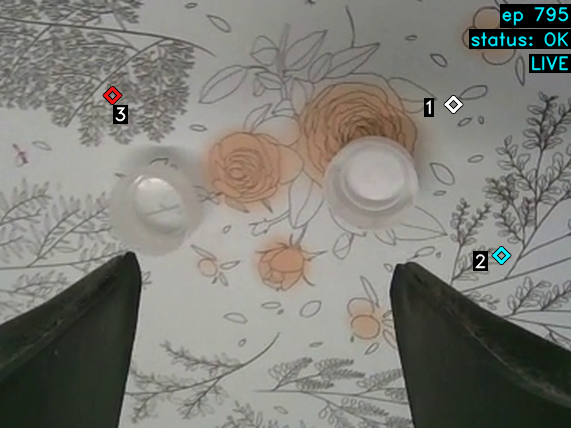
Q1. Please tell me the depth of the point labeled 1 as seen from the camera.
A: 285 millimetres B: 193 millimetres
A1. B

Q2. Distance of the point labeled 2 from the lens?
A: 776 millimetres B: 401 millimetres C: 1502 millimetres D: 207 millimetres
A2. D

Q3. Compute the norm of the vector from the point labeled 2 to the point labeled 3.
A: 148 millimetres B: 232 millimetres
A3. A

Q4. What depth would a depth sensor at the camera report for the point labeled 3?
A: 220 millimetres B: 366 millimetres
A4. A

